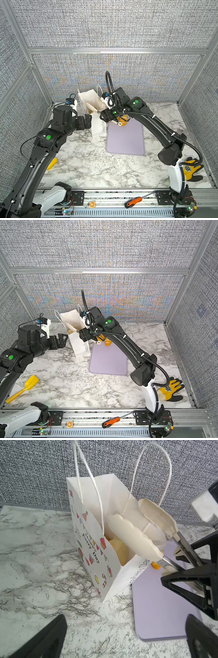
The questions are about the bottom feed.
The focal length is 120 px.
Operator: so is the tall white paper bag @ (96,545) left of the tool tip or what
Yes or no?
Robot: yes
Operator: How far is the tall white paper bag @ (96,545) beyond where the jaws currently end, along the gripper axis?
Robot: approximately 0.164 m
